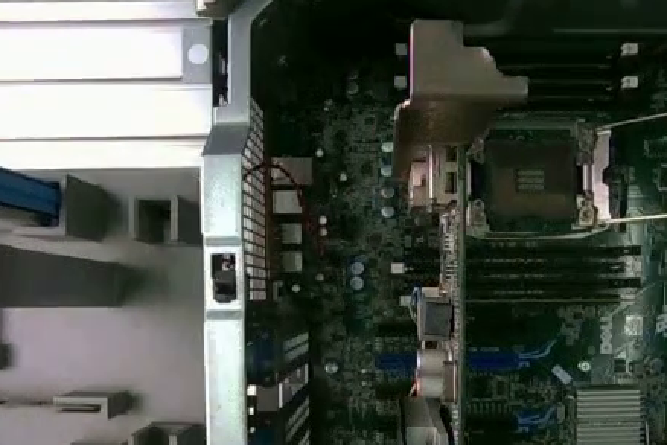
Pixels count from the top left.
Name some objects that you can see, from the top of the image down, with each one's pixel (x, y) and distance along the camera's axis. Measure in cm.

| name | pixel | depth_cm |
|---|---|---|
| metal CPU socket | [527, 180] | 38.7 |
| black memory slot | [542, 247] | 38.9 |
| black memory slot | [486, 265] | 38.9 |
| black memory slot | [523, 281] | 38.9 |

